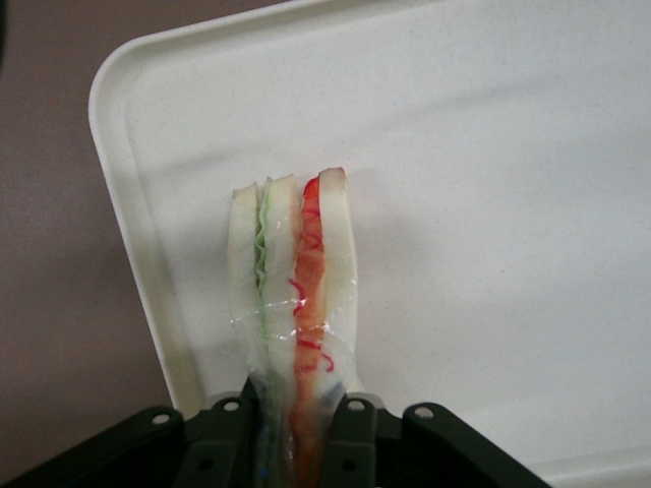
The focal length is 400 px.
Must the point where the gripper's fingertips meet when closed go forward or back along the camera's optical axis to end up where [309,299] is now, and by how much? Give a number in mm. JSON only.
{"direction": "back", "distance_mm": 31}

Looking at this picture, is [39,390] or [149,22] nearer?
[149,22]

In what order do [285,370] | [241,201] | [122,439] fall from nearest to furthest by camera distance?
[122,439] → [285,370] → [241,201]

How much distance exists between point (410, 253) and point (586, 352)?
0.348 ft

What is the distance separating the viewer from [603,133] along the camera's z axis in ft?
0.602

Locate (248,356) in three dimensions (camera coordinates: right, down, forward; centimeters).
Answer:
(-2.6, 3.6, 13.1)

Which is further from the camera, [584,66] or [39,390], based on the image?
[39,390]

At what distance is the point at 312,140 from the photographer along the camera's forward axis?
0.186 m

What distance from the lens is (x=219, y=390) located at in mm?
209

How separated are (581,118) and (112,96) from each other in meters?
0.217

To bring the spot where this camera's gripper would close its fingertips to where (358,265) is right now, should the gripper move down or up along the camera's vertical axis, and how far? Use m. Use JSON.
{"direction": "up", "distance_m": 0.044}

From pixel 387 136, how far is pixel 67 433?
23.5cm

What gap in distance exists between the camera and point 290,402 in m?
0.118

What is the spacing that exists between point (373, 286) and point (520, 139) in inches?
3.86

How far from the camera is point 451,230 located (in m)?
0.192

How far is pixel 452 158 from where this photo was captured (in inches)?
7.34

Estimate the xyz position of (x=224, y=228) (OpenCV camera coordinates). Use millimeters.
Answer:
(-51, -10, 194)

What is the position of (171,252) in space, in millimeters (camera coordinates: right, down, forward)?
(-78, 2, 197)

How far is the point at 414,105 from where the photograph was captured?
7.20 inches

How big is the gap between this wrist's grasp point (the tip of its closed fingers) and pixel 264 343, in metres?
0.042

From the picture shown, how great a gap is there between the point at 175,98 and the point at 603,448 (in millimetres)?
284

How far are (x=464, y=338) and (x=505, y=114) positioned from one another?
111 mm

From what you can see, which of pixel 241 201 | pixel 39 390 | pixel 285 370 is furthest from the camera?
pixel 39 390

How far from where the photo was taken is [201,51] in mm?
180

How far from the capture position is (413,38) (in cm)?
17.8

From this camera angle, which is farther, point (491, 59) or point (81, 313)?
point (81, 313)

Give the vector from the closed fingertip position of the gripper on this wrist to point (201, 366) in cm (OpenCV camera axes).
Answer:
(-5.4, 0.9, 4.3)
